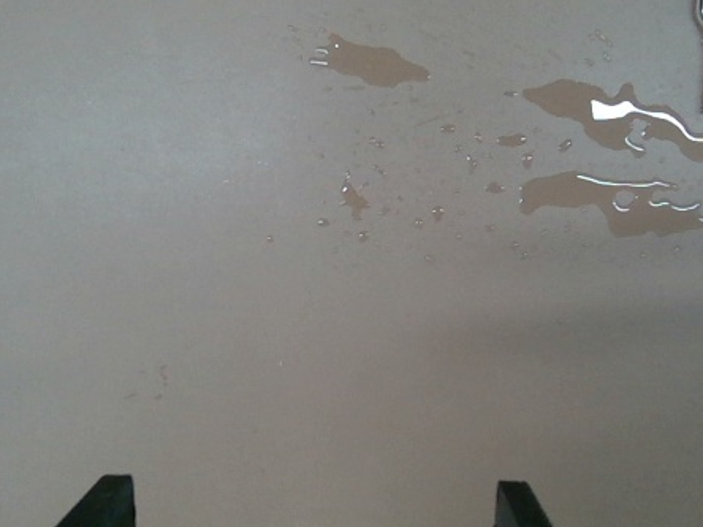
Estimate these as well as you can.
How far does point column 379, row 195 sit from point column 111, row 393?
Options: 14.1 in | 38.7 in | 64.0 in | 23.4 in
14.1 in

What's the depth to point column 379, row 195?
Options: 24.5 in | 41.0 in
24.5 in

Point column 532, row 127 is less than 11 in from camera, true?
Options: No | Yes
No

11 in — is point column 303, row 420 closer than that to the camera?
Options: No | Yes
No

